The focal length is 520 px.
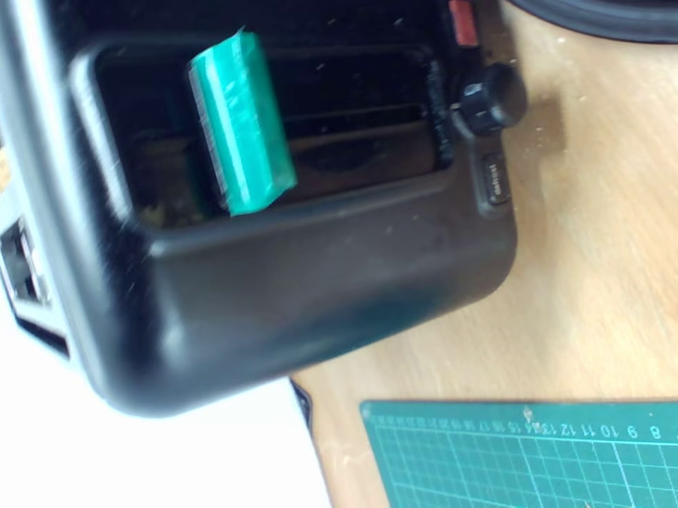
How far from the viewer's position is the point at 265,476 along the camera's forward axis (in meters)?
0.695

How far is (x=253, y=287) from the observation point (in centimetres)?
22.5

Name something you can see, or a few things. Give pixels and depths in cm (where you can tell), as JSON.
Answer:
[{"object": "black knob", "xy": [490, 98], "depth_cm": 27.9}, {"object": "teal lever", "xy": [240, 123]}, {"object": "toaster", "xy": [292, 295]}]

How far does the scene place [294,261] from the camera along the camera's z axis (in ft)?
0.776

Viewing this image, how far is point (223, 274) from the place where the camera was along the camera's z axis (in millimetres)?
217

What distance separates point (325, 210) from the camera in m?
0.246

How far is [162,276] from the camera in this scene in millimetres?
206

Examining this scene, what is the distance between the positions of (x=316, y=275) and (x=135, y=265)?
0.080m

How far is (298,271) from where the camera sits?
0.238 meters

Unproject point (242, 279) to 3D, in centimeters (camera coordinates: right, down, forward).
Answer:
(-4.1, 1.1, 22.2)

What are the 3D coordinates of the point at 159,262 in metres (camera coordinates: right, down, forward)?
(-0.072, 0.003, 0.205)

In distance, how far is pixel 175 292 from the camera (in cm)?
20.8
